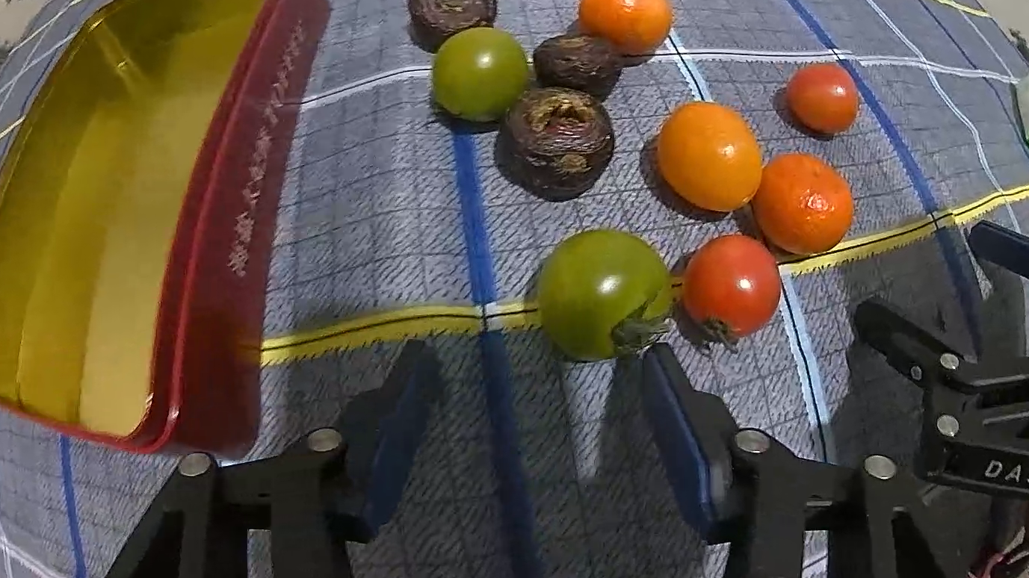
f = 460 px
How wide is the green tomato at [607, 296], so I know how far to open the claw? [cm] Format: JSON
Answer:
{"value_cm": 3.5}
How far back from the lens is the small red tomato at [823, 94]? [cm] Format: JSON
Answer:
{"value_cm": 16.3}
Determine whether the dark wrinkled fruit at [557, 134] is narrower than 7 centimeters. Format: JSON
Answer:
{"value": true}
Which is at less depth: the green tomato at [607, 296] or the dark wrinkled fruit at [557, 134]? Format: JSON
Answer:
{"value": "green tomato"}
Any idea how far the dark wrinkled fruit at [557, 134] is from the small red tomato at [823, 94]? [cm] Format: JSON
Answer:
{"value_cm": 12.1}
